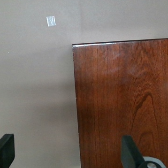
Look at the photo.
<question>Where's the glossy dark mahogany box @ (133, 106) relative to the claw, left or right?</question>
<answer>right</answer>
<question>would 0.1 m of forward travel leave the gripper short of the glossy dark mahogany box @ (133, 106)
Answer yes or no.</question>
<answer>yes</answer>
